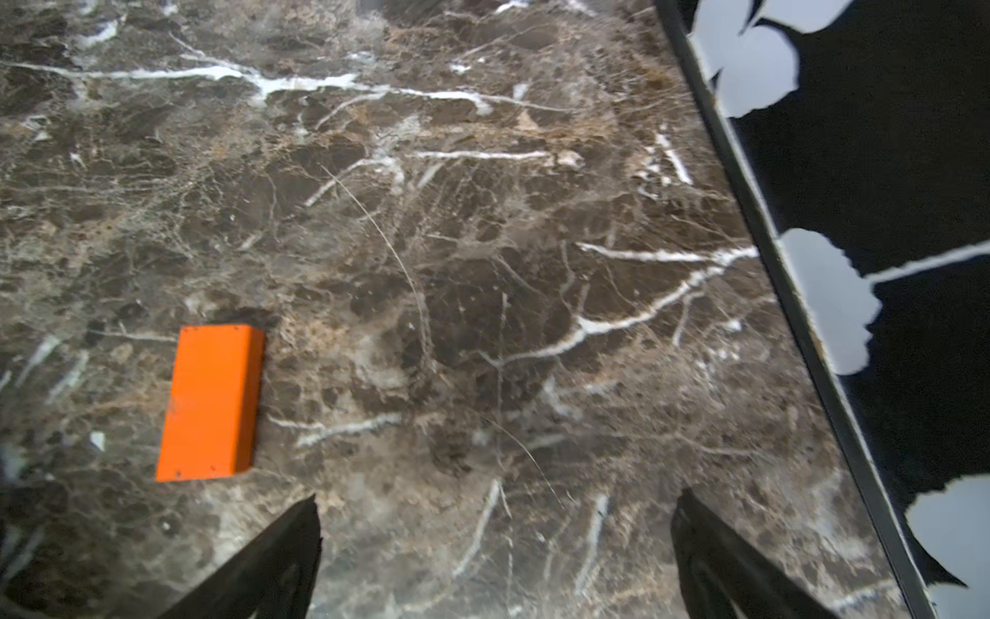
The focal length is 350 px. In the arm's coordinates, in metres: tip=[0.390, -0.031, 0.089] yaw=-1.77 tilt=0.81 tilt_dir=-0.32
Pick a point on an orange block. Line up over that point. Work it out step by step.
Orange block: at (208, 439)
Where the gripper would land: (473, 489)
Offset right in the picture ≈ -0.111 m
Offset up in the picture ≈ 0.018 m
Picture right, in the arm's axes = (cos(yaw), sin(yaw)) = (cos(-1.77), sin(-1.77)) = (-0.198, -0.980)
Picture up, in the arm's axes = (-sin(yaw), cos(yaw)) = (0.980, -0.198)
Move = offset right × picture right + offset up × picture up = -0.111 × (-0.198, -0.980) + 0.018 × (0.980, -0.198) = (0.040, 0.105) m
Target = tip + move = (0.390, -0.031) + (0.040, 0.105) = (0.430, 0.074) m
Distance to move = √(0.040² + 0.105²) = 0.112 m
Already lined up (within 0.02 m)? 0.112 ≥ 0.02, so no
